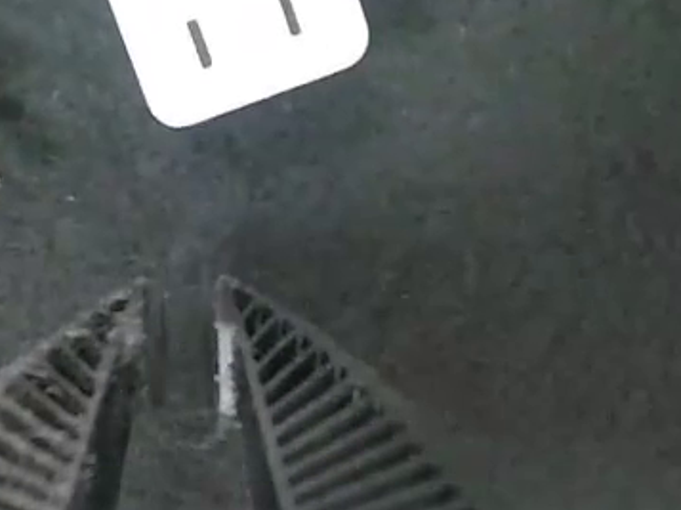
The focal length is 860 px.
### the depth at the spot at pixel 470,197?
13.9 centimeters.

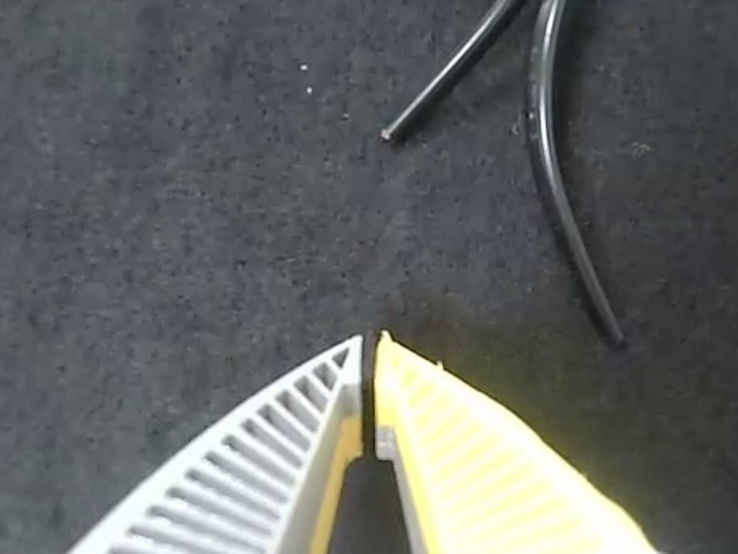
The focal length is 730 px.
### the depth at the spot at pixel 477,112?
13.6 centimeters.

